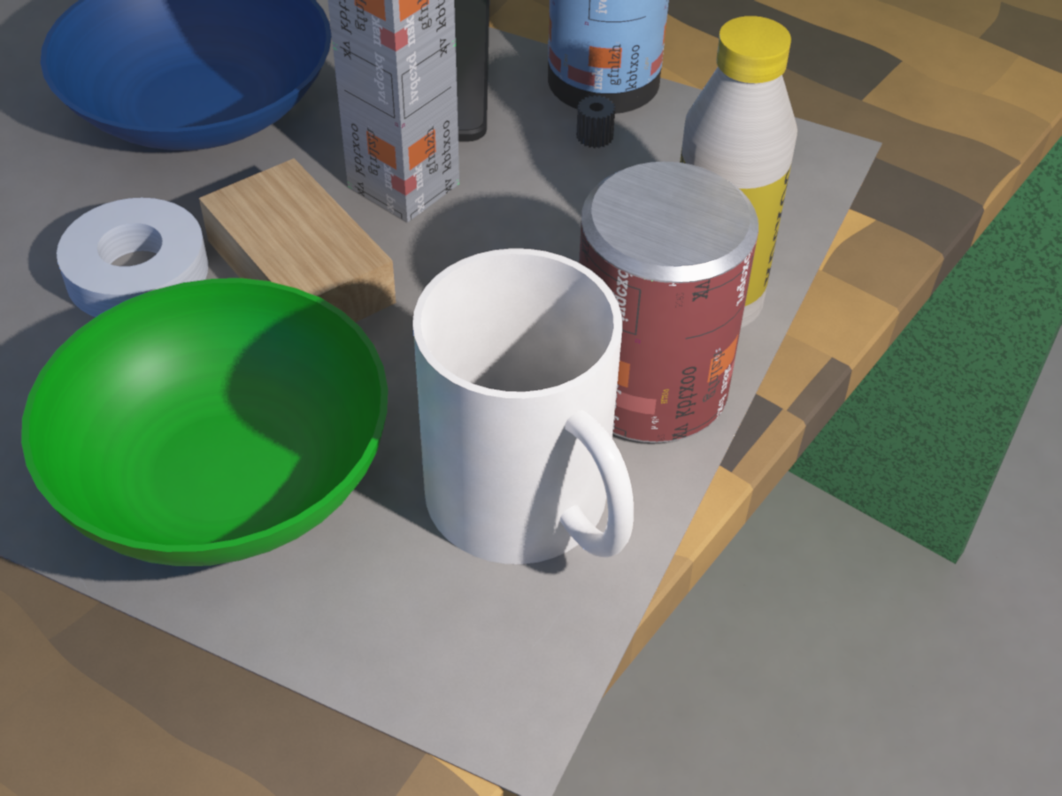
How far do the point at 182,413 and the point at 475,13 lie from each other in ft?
1.128

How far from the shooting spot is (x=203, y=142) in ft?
2.420

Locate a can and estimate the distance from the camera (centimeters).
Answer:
(671,291), 56.5 centimeters

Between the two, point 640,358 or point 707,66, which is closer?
point 640,358

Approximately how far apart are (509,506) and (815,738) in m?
0.870

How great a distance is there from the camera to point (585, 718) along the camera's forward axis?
549mm

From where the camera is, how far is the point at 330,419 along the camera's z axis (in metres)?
0.634

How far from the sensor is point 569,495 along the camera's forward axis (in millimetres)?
571

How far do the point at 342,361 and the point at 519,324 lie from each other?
0.294 ft

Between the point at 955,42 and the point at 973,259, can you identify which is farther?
the point at 973,259

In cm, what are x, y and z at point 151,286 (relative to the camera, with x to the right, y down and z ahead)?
(-18.4, -5.4, 67.8)

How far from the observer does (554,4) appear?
772mm

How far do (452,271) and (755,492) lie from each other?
179 mm

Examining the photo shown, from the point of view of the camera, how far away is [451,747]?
540mm

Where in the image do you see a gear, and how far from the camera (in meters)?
(596,121), 0.768 meters

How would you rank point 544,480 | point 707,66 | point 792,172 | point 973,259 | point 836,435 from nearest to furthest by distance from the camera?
point 544,480 < point 792,172 < point 707,66 < point 973,259 < point 836,435

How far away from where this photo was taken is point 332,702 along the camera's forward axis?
552 millimetres

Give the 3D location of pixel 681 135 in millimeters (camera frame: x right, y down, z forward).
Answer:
(85, -148, 791)

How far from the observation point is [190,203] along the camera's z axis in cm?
74.6
